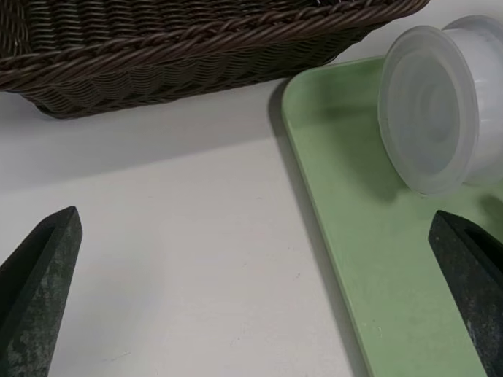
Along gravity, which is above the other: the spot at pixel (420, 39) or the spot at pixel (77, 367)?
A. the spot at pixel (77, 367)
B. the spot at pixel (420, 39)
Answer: B
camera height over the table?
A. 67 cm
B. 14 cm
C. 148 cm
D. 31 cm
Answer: D
